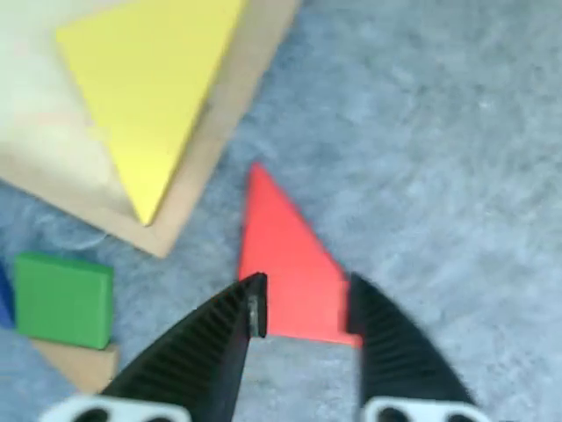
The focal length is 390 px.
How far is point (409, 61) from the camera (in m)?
0.137
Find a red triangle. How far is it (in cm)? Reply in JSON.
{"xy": [307, 285], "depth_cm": 15.7}
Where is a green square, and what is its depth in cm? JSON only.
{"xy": [63, 294], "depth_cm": 15.3}
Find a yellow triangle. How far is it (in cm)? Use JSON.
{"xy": [143, 59], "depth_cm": 12.7}
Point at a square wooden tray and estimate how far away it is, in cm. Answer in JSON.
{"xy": [49, 171], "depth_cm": 14.3}
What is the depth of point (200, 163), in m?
0.139
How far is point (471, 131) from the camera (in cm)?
14.4
